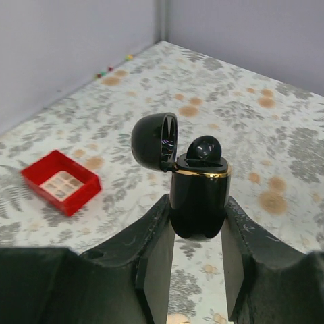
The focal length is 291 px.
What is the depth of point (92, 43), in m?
0.645
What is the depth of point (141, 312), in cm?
6.6
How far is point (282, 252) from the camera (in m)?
0.077
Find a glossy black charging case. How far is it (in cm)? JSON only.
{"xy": [199, 192], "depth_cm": 10.1}
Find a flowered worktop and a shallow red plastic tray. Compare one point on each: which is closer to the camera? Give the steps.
Flowered worktop: pixel (319, 149), depth ~ 56.4 cm
Shallow red plastic tray: pixel (37, 168), depth ~ 43.8 cm
Compare the depths: 43.8 < 56.4
Closer: shallow red plastic tray
